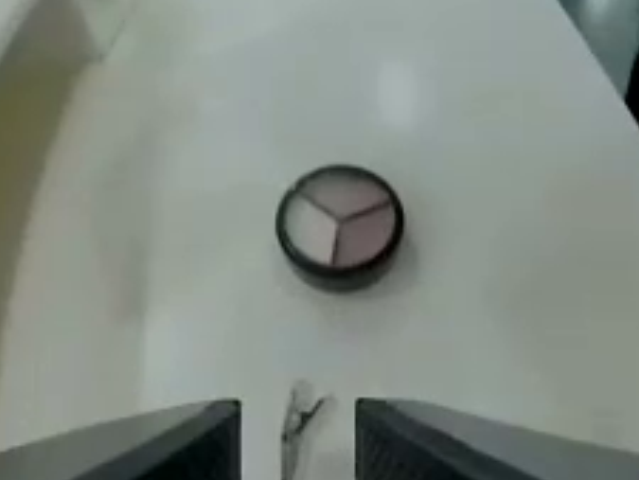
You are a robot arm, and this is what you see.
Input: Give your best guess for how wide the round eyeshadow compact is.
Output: Around 4.8 centimeters, I'd say.
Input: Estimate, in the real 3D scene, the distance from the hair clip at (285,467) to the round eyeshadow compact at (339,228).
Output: Roughly 8.7 centimeters.
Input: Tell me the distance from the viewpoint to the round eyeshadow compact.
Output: That's 15.9 centimeters.
